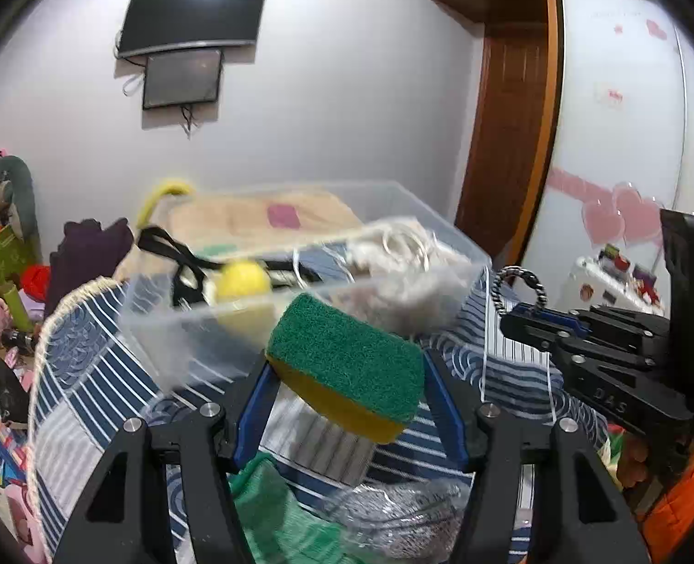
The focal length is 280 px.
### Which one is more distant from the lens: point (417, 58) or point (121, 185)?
point (417, 58)

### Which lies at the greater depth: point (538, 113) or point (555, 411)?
point (538, 113)

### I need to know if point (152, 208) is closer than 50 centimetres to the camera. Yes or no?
no

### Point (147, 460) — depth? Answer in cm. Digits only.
5

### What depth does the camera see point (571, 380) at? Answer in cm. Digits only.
10

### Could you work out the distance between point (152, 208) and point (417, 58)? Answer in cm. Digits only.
189

